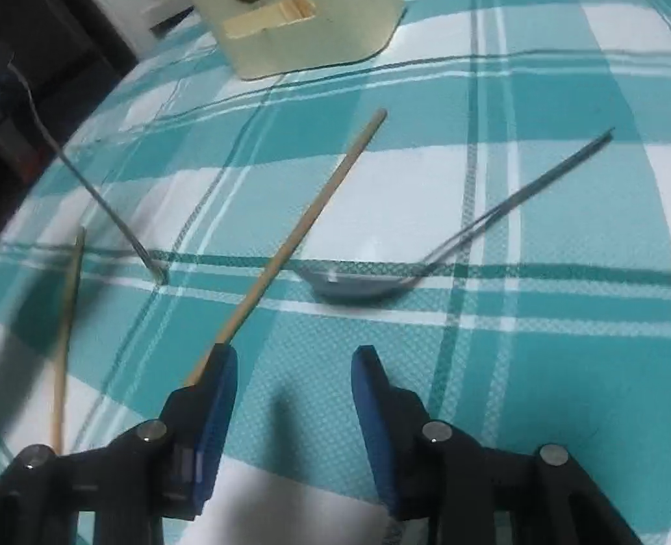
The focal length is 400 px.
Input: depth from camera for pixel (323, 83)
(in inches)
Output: Pixel (323, 83) sits about 11.2 inches away.
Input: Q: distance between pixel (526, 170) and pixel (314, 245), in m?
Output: I'd say 0.111 meters.
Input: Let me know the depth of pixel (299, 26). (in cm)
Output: 27.1 centimeters, roughly.
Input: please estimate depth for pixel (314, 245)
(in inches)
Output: The camera is 7.7 inches from pixel (314, 245).
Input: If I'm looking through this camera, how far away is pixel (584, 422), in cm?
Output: It's about 10.8 centimeters away.
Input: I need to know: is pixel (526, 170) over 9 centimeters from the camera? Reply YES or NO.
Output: YES
